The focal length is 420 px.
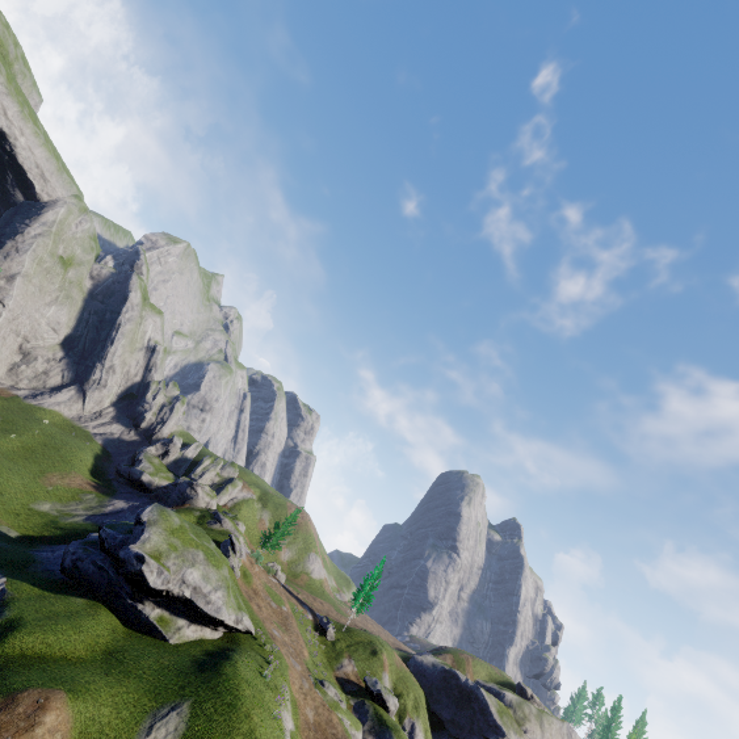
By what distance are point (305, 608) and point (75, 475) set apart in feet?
117

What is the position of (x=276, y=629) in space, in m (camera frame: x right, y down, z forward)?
(-9.26, 25.25, 40.89)

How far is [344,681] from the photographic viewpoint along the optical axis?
46008mm

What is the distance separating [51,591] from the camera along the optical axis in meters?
29.4

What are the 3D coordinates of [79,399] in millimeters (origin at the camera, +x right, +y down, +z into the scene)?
(-50736, 5155, 70709)

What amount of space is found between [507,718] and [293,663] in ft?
114

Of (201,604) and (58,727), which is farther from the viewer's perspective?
(201,604)

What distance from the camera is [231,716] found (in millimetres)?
24473

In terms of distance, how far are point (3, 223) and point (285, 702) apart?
299 feet

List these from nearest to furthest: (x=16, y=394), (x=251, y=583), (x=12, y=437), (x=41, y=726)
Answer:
(x=41, y=726) → (x=251, y=583) → (x=12, y=437) → (x=16, y=394)

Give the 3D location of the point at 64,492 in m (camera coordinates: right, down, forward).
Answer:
(-38.58, 15.48, 51.32)

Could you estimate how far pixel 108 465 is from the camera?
211ft

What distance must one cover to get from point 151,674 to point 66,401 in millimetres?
59431

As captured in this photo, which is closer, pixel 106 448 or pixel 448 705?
pixel 448 705

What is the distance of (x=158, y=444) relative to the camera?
67.4 metres

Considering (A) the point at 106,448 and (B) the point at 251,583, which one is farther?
(A) the point at 106,448

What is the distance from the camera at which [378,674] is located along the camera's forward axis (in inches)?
1994

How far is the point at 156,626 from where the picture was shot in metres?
30.0

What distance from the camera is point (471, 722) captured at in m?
53.4

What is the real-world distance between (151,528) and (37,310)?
60009 mm

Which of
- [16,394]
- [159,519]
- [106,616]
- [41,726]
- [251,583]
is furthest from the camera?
[16,394]

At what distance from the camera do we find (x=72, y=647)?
985 inches

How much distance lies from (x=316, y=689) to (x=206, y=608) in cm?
1282
